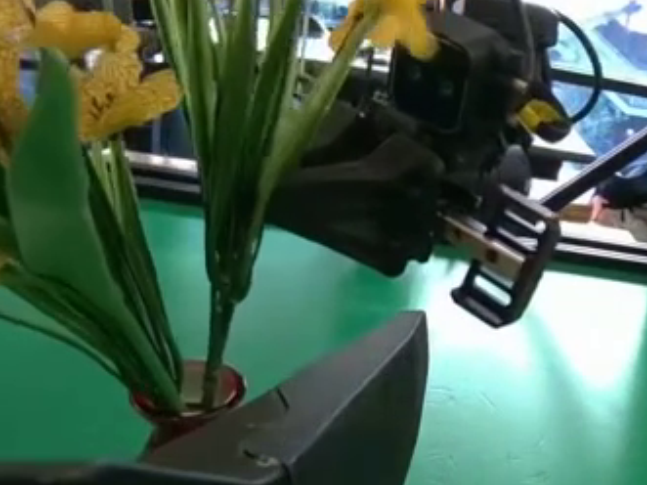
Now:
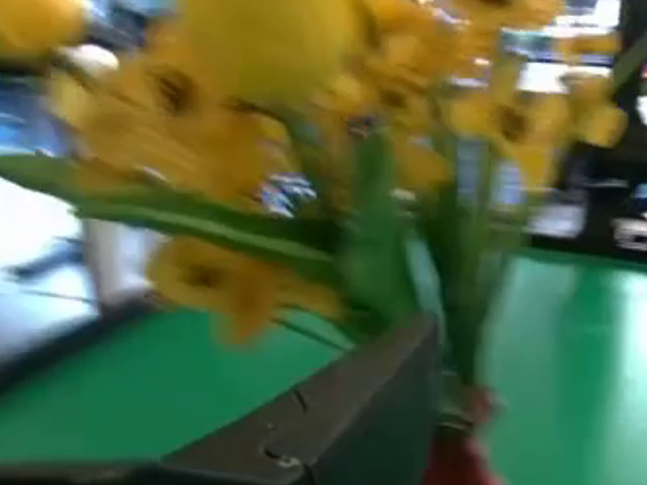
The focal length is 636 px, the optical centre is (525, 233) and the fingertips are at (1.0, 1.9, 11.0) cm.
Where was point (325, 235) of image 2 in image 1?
out of view
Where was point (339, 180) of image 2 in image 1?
out of view
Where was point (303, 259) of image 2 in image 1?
out of view
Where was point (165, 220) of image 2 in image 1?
out of view
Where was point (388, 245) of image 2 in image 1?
[77, 203]
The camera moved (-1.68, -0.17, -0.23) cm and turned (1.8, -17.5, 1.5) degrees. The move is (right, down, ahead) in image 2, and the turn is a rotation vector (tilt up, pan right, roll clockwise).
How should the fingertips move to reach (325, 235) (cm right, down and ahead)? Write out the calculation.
Same point in image 1: out of view, so can't triangulate
Estimated depth ≈ 17.6 cm
Right of the camera = (x − centre x) × depth ÷ focal length = (325 − 525) × 17.6 ÷ 636 = -5.5 cm
Down from the camera = (y − centre y) × depth ÷ focal length = (235 − 233) × 17.6 ÷ 636 = 0.1 cm
From the fingertips = (right, down, depth) − fingertips = (-5.5, 0.1, 17.6) − (1.0, 1.9, 11.0) = (-6.5, -1.8, 6.6) cm
If I closed now, would that point be between the fingertips? no
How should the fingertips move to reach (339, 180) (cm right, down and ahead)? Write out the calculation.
Same point in image 1: out of view, so can't triangulate
Estimated depth ≈ 16.8 cm
Right of the camera = (x − centre x) × depth ÷ focal length = (339 − 525) × 16.8 ÷ 636 = -4.9 cm
Down from the camera = (y − centre y) × depth ÷ focal length = (180 − 233) × 16.8 ÷ 636 = -1.4 cm
From the fingertips = (right, down, depth) − fingertips = (-4.9, -1.4, 16.8) − (1.0, 1.9, 11.0) = (-5.9, -3.3, 5.8) cm
If I closed now, would that point be between the fingertips? no
